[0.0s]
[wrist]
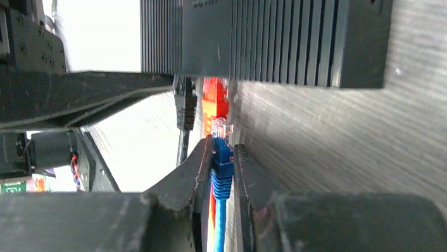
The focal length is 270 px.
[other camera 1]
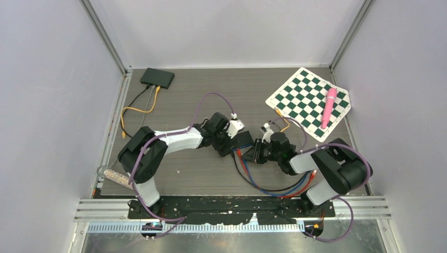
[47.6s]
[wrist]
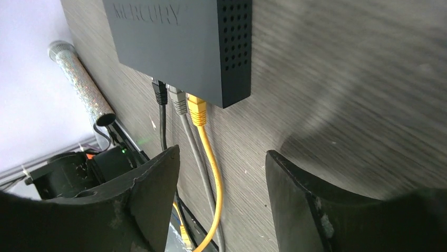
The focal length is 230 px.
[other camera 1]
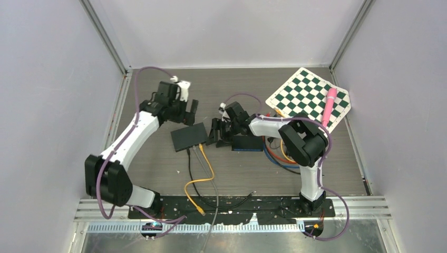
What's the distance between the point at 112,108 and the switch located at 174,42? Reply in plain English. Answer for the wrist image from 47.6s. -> The Euclidean distance from the point at 112,108 to the switch located at 174,42 measures 0.352 m.
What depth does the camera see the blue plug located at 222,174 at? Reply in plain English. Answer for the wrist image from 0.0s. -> The blue plug located at 222,174 appears at a camera distance of 0.136 m.
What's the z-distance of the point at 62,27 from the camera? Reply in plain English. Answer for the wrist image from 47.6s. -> The camera sees the point at 62,27 at a depth of 0.490 m.
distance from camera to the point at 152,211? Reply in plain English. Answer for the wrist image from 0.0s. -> The point at 152,211 has a depth from the camera of 0.039 m.
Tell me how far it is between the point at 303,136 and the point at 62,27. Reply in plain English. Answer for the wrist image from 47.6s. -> Straight-line distance, the point at 303,136 to the point at 62,27: 0.579 m.
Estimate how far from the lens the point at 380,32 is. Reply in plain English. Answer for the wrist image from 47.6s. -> In camera coordinates, the point at 380,32 has a depth of 0.085 m.
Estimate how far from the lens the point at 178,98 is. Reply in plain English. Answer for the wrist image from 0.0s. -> The camera is separated from the point at 178,98 by 0.164 m.
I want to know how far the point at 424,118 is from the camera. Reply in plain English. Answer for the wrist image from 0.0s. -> The distance from the camera to the point at 424,118 comes out to 0.084 m.
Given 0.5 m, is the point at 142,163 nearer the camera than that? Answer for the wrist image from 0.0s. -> Yes
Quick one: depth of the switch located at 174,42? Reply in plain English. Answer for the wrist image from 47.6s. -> The distance between the lens and the switch located at 174,42 is 0.146 m.
